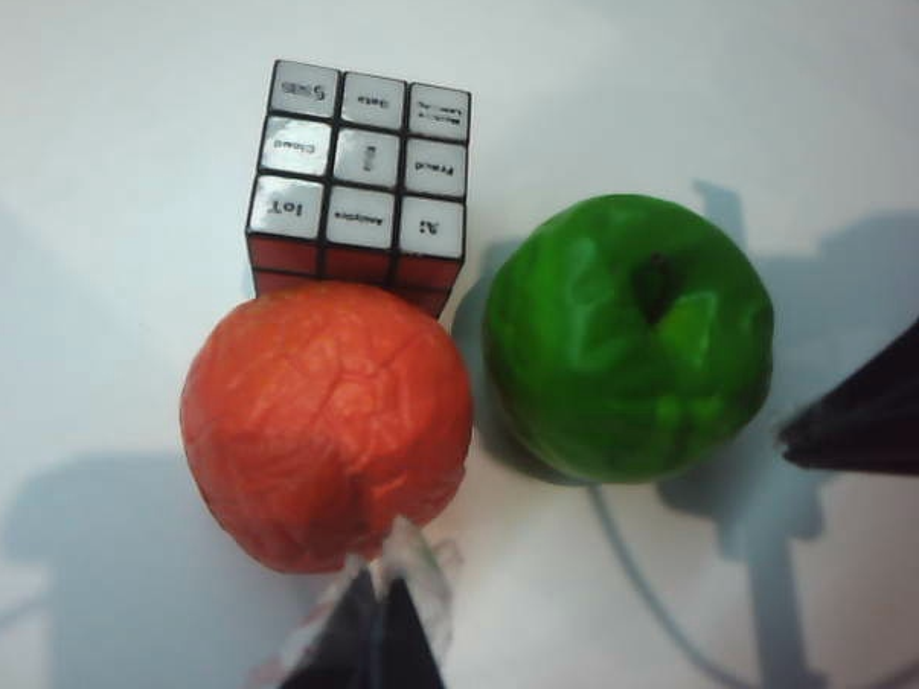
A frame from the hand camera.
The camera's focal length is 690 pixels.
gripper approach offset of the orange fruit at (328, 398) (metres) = 0.06
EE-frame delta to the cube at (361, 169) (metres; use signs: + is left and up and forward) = (+0.01, +0.03, +0.12)
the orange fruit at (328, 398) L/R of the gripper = left
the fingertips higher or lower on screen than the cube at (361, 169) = lower
